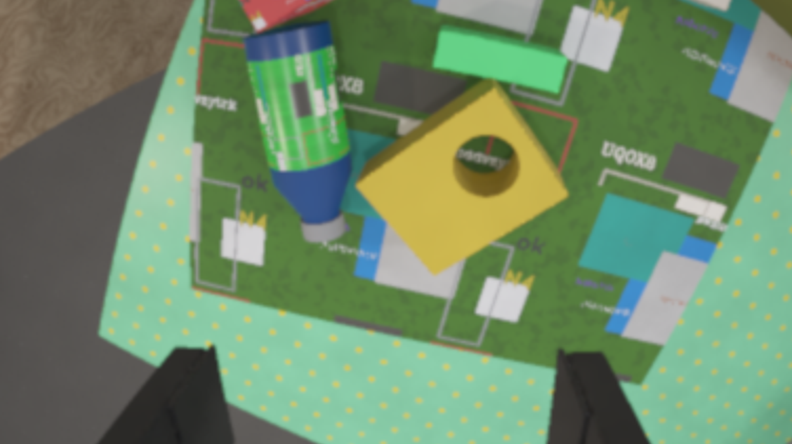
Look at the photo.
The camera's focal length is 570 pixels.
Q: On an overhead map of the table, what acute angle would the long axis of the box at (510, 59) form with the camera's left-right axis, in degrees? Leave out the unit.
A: 8
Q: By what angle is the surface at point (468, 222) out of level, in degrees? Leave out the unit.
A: 0
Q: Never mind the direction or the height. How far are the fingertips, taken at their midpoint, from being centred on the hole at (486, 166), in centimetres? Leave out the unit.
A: 5.8
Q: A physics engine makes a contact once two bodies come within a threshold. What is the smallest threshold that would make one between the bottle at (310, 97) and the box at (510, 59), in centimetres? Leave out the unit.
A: 6.0
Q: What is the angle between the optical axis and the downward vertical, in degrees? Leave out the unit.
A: 27
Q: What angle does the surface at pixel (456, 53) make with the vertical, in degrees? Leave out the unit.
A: 90
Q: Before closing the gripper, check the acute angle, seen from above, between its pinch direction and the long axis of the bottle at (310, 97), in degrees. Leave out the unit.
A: 84
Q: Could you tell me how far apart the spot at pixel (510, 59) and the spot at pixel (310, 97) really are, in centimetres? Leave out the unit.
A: 12.1
